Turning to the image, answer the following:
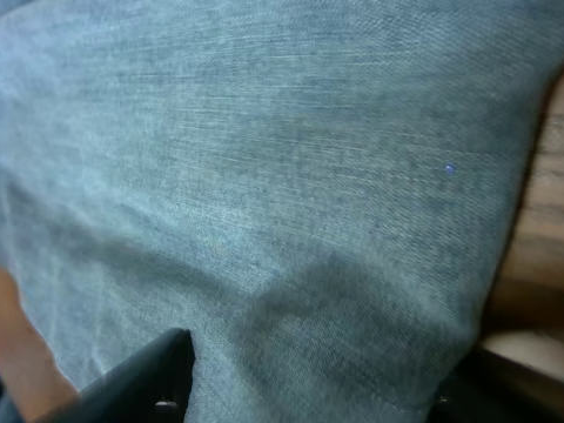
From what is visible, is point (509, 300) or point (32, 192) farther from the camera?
point (32, 192)

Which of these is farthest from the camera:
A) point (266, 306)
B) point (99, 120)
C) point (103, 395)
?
point (99, 120)

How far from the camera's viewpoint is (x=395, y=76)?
3.25 inches

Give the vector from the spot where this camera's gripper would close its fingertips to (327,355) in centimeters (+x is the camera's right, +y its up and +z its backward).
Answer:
(0.7, -0.4, -0.6)

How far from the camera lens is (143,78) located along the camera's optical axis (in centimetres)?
14.3

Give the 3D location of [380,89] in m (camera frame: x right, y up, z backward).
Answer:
(0.022, 0.028, -0.085)

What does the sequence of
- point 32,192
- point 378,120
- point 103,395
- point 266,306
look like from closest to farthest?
point 103,395, point 378,120, point 266,306, point 32,192

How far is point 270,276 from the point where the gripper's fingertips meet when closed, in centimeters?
2.4

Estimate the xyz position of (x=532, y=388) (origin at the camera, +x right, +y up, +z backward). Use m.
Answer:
(0.056, -0.039, -0.081)

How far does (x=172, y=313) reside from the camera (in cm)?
14.9

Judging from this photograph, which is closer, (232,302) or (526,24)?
(526,24)

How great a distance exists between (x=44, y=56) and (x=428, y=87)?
19.4 centimetres

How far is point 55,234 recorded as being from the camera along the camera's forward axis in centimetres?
21.9

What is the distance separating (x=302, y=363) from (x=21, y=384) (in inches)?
24.03

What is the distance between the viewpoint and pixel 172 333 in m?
0.089

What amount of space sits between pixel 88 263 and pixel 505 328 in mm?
184

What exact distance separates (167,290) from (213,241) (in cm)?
3.6

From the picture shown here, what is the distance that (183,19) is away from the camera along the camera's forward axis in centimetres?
12.2

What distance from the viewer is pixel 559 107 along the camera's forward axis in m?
0.067

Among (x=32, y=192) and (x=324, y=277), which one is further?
(x=32, y=192)

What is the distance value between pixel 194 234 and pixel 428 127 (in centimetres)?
8.8

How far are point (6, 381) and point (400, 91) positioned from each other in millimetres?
791

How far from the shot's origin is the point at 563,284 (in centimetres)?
7.2

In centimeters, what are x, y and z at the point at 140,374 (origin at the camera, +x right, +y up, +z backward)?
(-2.5, -2.9, -7.0)

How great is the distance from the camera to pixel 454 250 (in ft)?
0.265

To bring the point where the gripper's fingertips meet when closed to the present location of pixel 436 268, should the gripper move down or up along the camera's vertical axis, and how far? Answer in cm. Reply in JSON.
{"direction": "up", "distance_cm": 2.2}

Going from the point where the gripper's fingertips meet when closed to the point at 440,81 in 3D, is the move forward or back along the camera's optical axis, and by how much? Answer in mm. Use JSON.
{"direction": "back", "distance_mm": 18}
